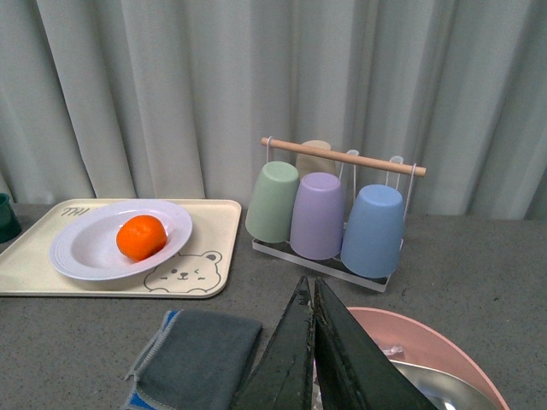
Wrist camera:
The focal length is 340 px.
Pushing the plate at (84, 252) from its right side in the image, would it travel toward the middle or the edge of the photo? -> the edge
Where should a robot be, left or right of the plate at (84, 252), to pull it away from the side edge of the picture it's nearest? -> right
